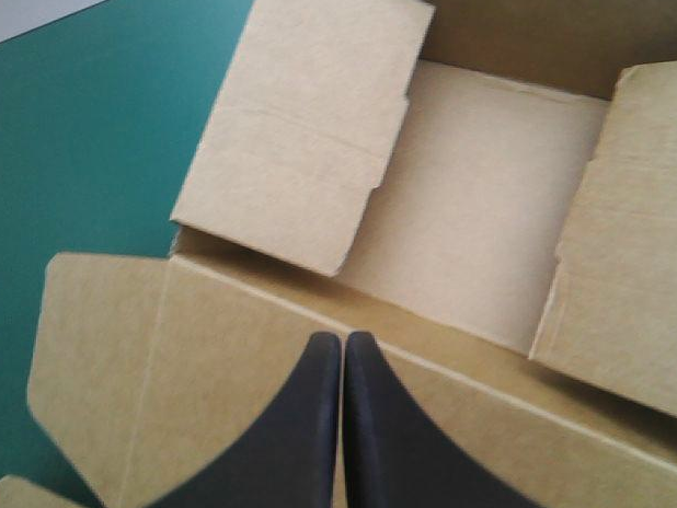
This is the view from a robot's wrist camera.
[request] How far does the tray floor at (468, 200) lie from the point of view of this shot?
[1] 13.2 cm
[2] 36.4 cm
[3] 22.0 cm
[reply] 2
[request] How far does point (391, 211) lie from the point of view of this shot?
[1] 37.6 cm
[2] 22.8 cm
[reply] 1
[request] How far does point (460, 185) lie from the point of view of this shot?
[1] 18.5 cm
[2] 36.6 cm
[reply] 2
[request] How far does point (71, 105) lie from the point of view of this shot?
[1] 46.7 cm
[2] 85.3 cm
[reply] 1
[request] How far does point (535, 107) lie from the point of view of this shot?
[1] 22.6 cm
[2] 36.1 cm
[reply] 2
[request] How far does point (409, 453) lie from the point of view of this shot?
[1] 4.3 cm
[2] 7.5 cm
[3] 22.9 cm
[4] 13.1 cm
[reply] 2
